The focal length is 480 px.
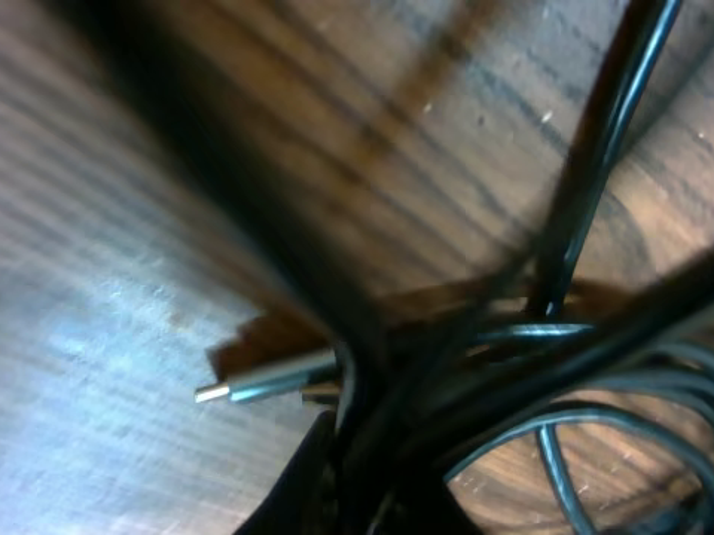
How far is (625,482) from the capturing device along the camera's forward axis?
0.426 feet

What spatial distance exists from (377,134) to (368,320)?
3.5cm

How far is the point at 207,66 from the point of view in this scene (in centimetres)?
6.7

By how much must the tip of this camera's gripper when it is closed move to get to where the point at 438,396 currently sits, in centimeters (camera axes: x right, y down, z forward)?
(1.5, -0.8, 0.3)

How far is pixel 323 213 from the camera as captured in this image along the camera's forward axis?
8.0 centimetres

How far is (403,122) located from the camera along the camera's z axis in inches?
2.93

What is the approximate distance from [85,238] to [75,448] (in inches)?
1.92

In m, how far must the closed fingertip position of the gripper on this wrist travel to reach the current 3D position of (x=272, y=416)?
0.021

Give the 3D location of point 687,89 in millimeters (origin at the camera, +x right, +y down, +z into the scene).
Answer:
(55, -29, 77)

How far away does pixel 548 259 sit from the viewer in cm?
9.0

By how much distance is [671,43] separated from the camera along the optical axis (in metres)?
0.073

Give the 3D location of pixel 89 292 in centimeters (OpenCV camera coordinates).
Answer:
(-4.5, 0.4, 8.2)

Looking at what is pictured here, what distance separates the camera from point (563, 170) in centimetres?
8.1

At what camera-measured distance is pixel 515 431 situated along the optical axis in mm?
106

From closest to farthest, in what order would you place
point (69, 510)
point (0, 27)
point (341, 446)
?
point (0, 27) → point (341, 446) → point (69, 510)

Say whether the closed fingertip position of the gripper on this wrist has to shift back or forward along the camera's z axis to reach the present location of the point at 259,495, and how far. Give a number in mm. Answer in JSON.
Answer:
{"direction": "forward", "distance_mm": 19}

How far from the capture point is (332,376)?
9.6cm

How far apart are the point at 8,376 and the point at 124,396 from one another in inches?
0.78

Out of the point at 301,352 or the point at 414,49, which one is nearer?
the point at 414,49

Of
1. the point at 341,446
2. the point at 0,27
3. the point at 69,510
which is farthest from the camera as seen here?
the point at 69,510

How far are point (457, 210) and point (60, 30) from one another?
63 mm

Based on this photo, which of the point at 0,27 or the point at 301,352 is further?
the point at 301,352

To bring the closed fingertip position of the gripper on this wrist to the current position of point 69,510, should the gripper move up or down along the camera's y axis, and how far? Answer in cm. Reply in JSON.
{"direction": "down", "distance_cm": 2.0}

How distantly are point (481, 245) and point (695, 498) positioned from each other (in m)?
0.116

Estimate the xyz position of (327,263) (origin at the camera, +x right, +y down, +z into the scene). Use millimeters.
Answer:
(-5, -1, 85)

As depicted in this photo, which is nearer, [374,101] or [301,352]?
[374,101]

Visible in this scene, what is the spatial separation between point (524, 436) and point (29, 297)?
10.6 centimetres
